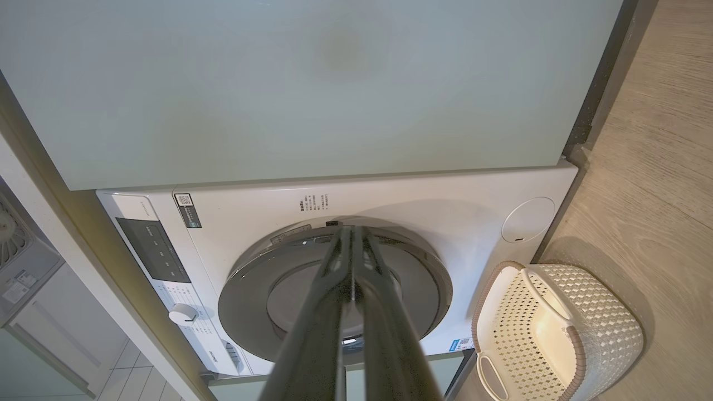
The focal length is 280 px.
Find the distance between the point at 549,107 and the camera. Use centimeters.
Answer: 39.6
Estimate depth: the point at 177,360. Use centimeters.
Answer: 62.1
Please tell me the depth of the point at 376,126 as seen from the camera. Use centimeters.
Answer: 37.6
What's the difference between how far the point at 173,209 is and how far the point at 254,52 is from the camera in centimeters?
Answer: 9.2
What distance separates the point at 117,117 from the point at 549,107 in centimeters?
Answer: 58.9
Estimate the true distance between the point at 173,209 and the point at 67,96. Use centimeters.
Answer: 18.3
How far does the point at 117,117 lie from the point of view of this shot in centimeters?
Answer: 32.2
